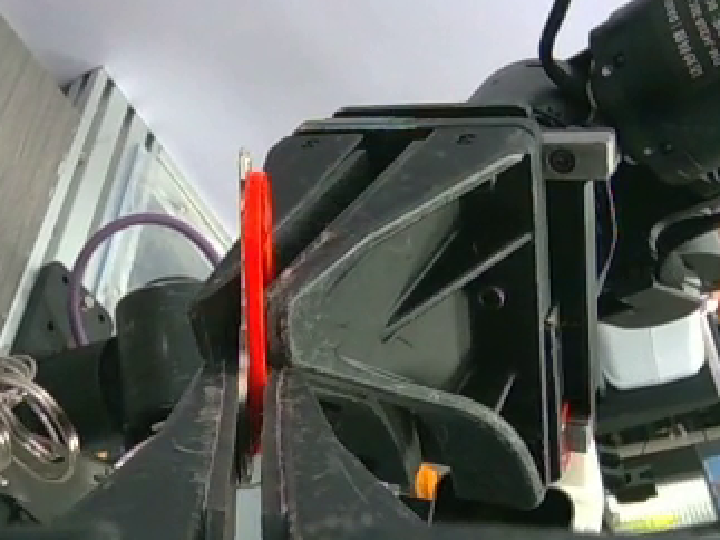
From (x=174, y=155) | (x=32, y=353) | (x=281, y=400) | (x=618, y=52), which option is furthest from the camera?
(x=174, y=155)

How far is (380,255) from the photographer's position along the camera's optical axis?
6.50 inches

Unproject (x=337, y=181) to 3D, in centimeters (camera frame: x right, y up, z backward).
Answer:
(-0.5, 1.8, -18.1)

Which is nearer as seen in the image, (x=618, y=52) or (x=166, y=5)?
(x=618, y=52)

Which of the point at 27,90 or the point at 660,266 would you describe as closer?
the point at 660,266

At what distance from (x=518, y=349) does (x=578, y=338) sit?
2.0 centimetres

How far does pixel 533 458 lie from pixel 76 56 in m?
0.585

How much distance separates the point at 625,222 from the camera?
0.306 m

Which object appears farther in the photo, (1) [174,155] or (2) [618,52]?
(1) [174,155]

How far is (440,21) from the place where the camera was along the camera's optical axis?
2.217 ft

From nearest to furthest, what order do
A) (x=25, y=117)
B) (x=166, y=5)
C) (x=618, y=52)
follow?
(x=618, y=52) → (x=25, y=117) → (x=166, y=5)

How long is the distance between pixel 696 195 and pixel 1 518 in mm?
363

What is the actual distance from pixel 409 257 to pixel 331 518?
0.320ft

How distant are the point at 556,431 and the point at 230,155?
58.7cm

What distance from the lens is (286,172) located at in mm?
187

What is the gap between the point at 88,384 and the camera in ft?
1.486

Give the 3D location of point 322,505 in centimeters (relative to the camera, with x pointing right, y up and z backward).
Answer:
(-0.4, -2.3, -8.5)

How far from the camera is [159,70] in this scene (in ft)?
2.301

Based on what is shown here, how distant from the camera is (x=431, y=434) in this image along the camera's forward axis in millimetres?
215

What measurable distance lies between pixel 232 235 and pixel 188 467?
29.60 inches

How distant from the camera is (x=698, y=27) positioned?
0.793ft

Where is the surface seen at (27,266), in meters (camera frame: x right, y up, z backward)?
(-0.210, 0.002, -0.532)

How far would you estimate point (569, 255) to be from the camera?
0.218 m
